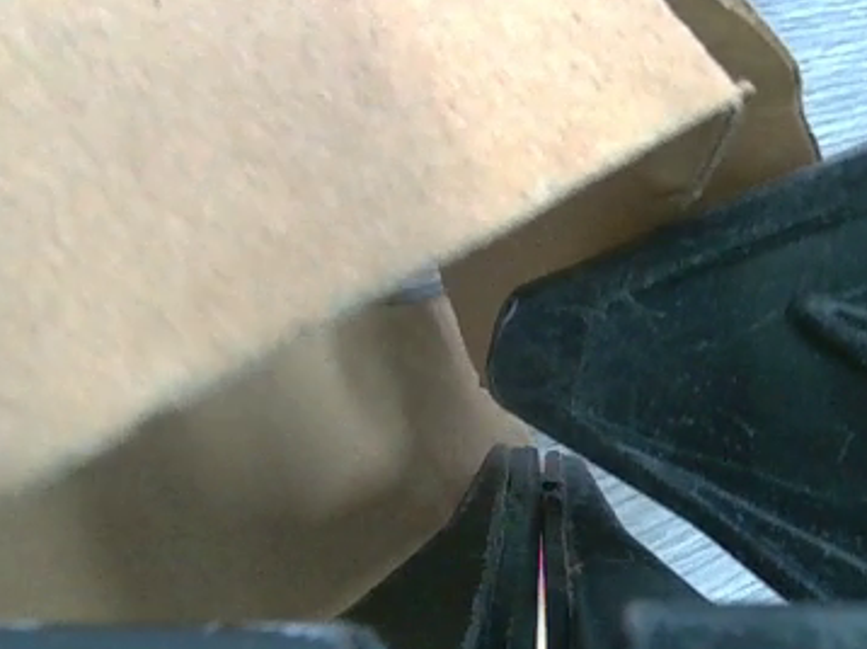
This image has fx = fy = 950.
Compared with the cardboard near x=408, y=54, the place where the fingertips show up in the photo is lower.
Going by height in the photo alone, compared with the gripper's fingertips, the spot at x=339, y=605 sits lower.
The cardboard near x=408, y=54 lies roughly 9cm from the fingertips.
